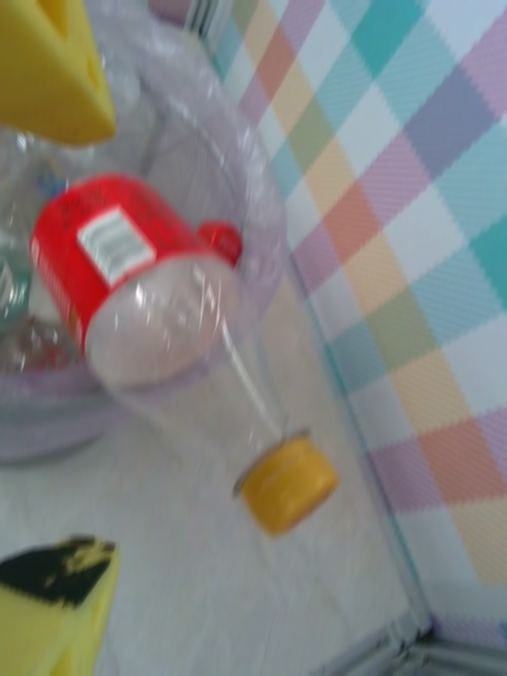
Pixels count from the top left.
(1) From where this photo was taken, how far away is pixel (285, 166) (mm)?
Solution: about 717 mm
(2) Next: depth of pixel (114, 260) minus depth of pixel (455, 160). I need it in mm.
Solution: about -308 mm
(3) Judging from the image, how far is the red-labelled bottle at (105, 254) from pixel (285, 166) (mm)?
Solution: about 631 mm
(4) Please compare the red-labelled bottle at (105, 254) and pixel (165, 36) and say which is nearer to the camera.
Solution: the red-labelled bottle at (105, 254)
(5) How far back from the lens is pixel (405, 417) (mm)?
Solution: about 547 mm
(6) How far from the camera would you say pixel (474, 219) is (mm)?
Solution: about 448 mm
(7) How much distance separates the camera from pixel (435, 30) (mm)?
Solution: about 467 mm
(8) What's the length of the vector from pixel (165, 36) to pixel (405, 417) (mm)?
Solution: about 488 mm
